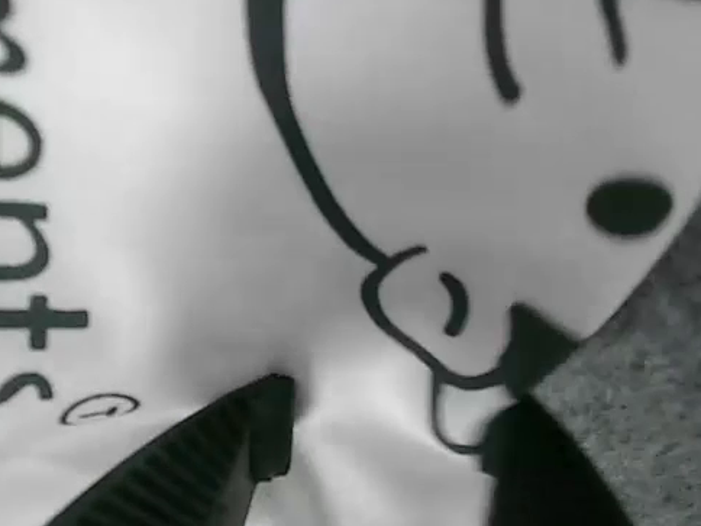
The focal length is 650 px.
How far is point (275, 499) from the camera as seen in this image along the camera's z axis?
5.20 inches

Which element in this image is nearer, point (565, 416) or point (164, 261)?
point (164, 261)

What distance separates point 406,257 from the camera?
0.353 feet

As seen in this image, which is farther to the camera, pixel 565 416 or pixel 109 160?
pixel 565 416

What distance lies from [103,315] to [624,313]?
0.09 metres

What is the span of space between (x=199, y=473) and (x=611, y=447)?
0.08 metres

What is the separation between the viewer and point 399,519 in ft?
0.44

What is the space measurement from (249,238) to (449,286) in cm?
3.4

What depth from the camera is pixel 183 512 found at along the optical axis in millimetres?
89

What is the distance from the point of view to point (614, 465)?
5.39 inches

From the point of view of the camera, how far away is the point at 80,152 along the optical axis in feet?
0.32

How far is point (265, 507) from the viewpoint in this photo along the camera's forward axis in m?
0.13

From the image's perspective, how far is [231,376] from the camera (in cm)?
12.2

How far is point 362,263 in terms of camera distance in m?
0.11

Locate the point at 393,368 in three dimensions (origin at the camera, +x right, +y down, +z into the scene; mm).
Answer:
(8, 19, 119)

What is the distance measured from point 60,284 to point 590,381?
0.10 metres

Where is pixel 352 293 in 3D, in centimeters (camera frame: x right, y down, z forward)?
(0.0, 0.5, 11.2)

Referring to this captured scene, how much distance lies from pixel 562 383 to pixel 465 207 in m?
0.04

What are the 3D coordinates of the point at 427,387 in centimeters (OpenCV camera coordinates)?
(1.4, 2.3, 12.1)
